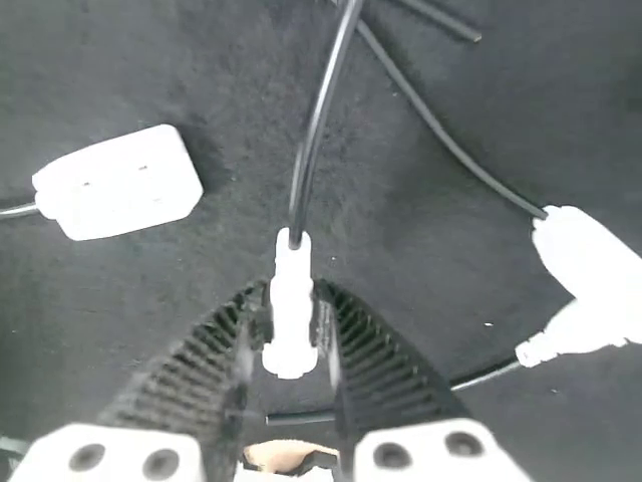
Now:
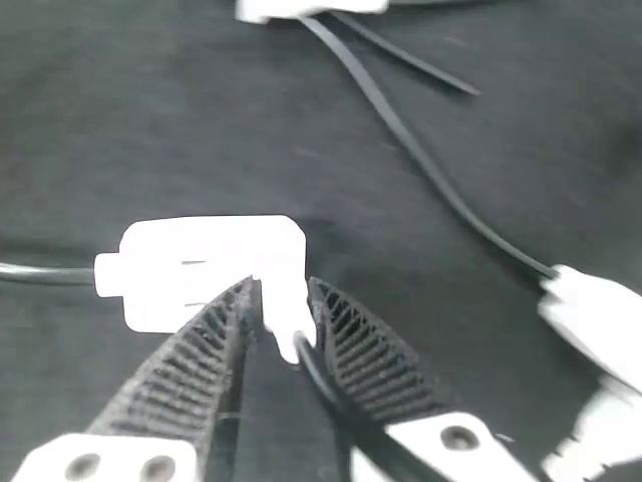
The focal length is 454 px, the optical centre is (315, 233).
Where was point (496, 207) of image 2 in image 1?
[491, 146]
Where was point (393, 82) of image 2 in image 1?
[390, 29]
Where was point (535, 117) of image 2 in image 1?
[541, 54]
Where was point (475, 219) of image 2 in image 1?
[470, 160]
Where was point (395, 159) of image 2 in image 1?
[393, 107]
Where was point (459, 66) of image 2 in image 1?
[462, 4]
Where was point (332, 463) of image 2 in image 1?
hidden
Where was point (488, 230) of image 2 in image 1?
[481, 169]
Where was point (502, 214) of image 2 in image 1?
[497, 152]
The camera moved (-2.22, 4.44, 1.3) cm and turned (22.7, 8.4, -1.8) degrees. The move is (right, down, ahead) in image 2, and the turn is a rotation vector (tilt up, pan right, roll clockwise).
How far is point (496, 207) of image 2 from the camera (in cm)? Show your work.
In image 1: (491, 146)
Lens distortion: small
Without the rotation = (491, 146) rotated by (-22.7, -8.4, 1.8) degrees = (418, 333)
Parallax in y = 333 − 207 = 126 px
Pixels from centre = 333 − 233 = 100 px
Depth = (focal length × move down − pixels from centre × move ahead) / parallax = (454 × 4.44 − 100 × 1.3) / 126 = (2015.76 − 130) / 126 = 1885.76 / 126 = 15.0 cm
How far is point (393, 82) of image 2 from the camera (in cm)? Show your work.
In image 1: (390, 29)
Lens distortion: small
Without the rotation = (390, 29) rotated by (-22.7, -8.4, 1.8) degrees = (321, 224)
Parallax in y = 224 − 82 = 142 px
Pixels from centre = 224 − 233 = -9 px
Depth = (focal length × move down − pixels from centre × move ahead) / parallax = (454 × 4.44 − (-9) × 1.3) / 142 = (2015.76 − (-11.7)) / 142 = 2027.46 / 142 = 14.3 cm
